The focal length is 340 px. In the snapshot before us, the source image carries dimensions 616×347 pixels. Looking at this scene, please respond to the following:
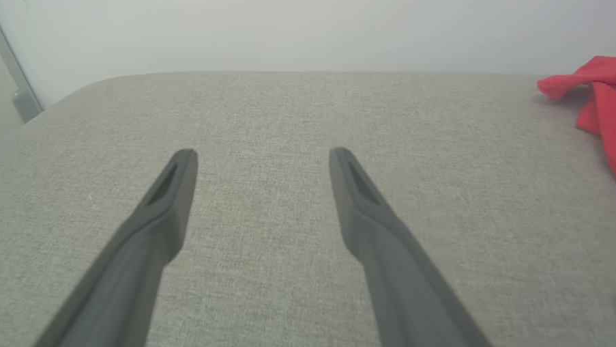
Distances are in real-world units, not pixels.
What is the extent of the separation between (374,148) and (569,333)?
0.16 m

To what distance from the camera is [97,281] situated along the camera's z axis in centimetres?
6.1

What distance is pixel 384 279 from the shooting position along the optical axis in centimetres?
7.1

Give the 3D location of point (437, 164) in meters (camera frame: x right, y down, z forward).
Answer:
(0.096, -0.007, 0.260)

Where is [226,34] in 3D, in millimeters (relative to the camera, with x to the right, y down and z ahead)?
(-154, -261, 589)

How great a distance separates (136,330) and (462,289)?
172mm

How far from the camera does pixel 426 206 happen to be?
0.23 metres

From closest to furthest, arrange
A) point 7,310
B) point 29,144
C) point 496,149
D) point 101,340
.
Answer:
point 101,340 → point 7,310 → point 496,149 → point 29,144

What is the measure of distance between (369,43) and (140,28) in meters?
0.44

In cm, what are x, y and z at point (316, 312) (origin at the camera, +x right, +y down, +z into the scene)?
(0.3, 7.1, 18.2)

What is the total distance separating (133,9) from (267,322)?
2.084 feet

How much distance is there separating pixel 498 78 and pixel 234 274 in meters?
0.36

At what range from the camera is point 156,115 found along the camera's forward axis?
1.106 feet

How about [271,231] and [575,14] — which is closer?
[271,231]

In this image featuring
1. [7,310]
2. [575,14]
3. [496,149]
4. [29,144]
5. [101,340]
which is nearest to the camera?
[101,340]

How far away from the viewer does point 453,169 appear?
10.07 inches

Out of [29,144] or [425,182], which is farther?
[29,144]

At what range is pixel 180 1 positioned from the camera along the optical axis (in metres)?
0.55

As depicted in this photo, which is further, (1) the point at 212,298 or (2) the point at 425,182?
(2) the point at 425,182

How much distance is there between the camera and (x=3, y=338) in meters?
0.17

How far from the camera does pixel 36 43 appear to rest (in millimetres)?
637

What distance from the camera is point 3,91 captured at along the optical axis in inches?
25.52

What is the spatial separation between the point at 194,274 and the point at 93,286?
0.14 meters
